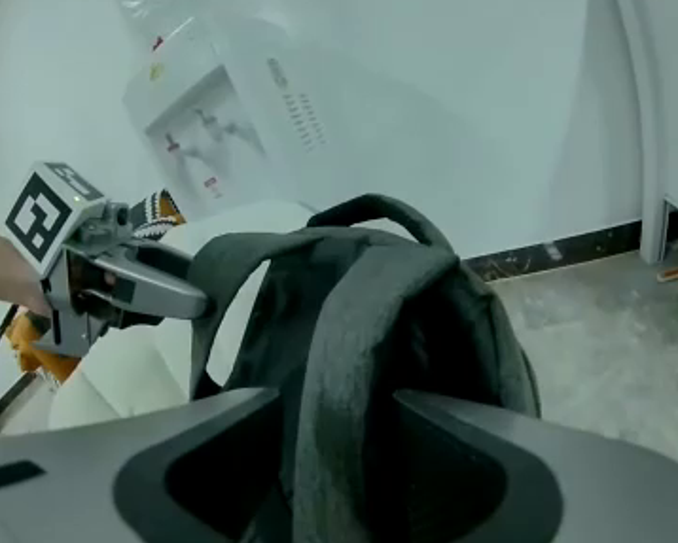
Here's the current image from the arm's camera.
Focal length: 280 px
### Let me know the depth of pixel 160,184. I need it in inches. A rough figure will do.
approximately 39 inches

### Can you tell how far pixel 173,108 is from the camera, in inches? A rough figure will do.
approximately 17 inches

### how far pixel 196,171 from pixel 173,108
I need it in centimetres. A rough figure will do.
approximately 13 centimetres

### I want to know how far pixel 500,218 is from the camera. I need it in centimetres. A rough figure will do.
approximately 71 centimetres

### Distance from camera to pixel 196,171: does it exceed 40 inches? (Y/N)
N

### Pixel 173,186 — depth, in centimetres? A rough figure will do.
approximately 54 centimetres

